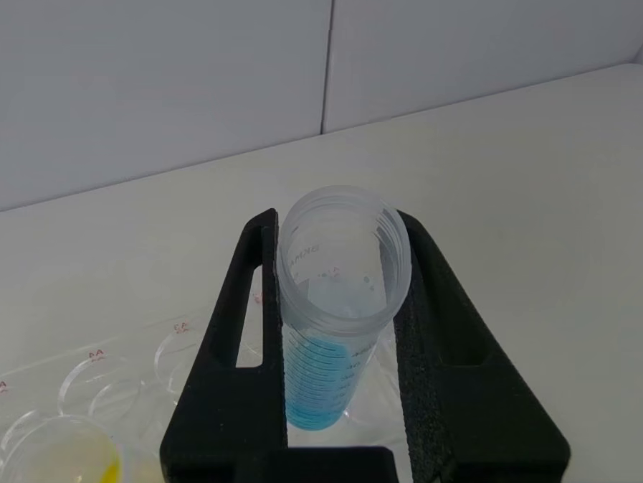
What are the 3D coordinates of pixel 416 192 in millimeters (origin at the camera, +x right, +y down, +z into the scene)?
(77, -40, 382)

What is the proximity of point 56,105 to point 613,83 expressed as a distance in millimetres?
555

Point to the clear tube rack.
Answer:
[78, 386]

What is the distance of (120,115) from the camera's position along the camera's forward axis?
322 mm

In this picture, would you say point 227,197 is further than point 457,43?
No

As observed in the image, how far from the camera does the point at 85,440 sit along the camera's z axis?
0.767 ft

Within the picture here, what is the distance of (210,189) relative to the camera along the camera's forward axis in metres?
0.368

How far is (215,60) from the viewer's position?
0.325 meters

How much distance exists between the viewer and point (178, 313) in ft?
0.957

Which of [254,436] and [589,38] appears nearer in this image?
[254,436]

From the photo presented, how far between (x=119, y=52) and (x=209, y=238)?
0.452 ft

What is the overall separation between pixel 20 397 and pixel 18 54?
201mm

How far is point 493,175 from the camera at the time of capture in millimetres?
405

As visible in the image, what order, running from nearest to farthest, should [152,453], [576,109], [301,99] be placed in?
1. [152,453]
2. [301,99]
3. [576,109]

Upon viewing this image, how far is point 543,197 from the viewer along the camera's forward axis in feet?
1.283

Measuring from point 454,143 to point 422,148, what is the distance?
3.3 centimetres

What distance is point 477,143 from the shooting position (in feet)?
1.420

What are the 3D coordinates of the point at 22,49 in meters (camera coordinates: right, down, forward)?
(-0.180, -0.115, 0.265)
